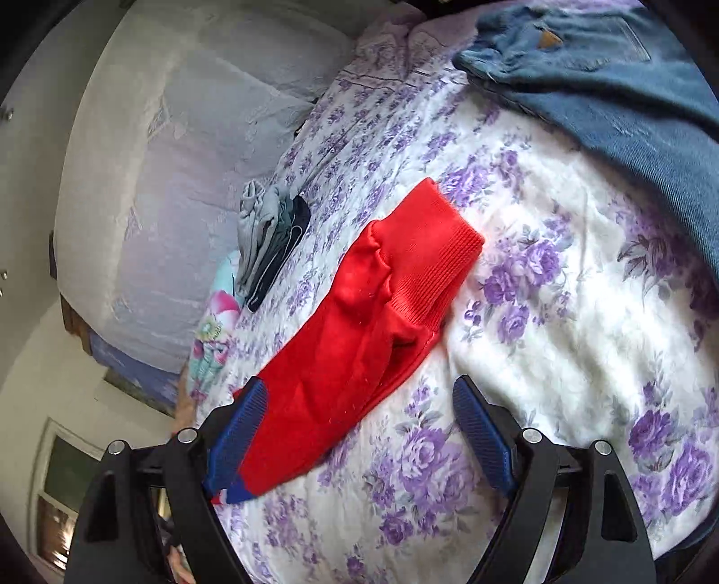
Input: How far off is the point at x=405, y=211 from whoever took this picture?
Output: The distance from the camera to the point at x=405, y=211 is 149 millimeters.
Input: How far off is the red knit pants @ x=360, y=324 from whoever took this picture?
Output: The distance from the camera to the red knit pants @ x=360, y=324 is 161 millimeters.
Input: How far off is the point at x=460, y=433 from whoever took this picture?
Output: The distance from the camera to the point at x=460, y=433 is 99 millimeters.
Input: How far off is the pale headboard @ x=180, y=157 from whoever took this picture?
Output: The distance from the camera to the pale headboard @ x=180, y=157 is 693 millimeters.
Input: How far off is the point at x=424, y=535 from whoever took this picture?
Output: The distance from the camera to the point at x=424, y=535 is 88 millimeters.
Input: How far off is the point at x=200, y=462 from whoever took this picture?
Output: The distance from the camera to the point at x=200, y=462 is 62 millimeters.
